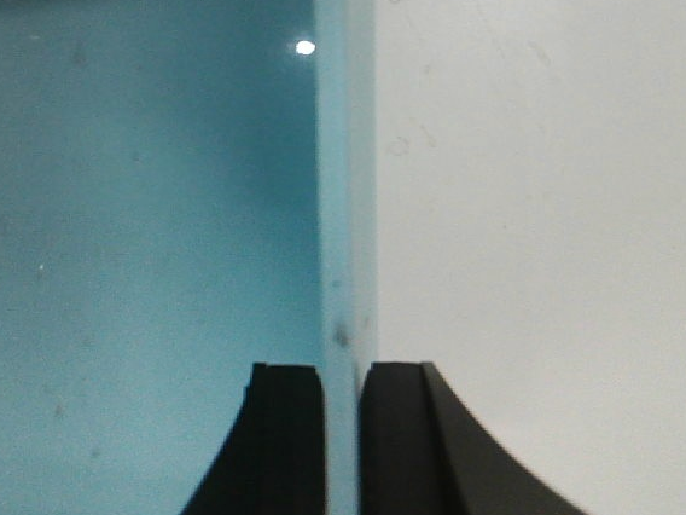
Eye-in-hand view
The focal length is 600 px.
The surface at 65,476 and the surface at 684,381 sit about 9.9 inches from each other.
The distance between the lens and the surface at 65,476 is 8.7 inches.
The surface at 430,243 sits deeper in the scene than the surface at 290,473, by 6.7 inches.
